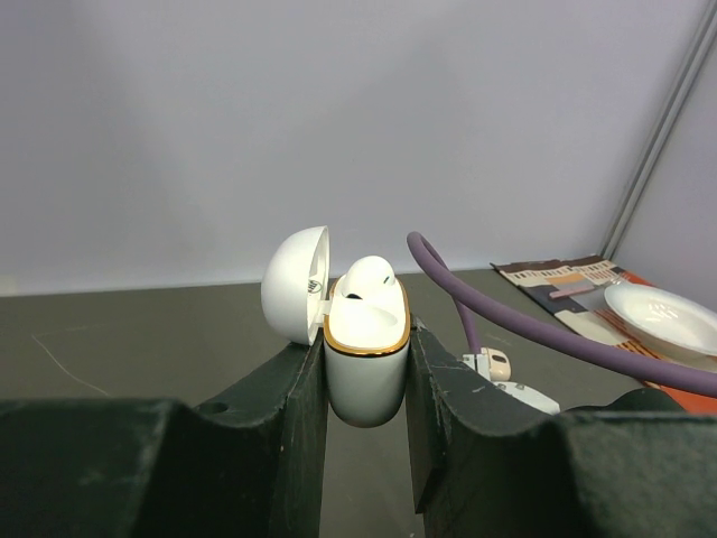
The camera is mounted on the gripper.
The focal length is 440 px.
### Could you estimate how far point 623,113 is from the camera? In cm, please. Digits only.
83.9

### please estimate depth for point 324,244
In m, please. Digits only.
0.136

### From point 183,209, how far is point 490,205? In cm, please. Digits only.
53.2

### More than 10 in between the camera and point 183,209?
yes

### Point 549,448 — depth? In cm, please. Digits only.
3.3

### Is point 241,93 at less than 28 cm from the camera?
no

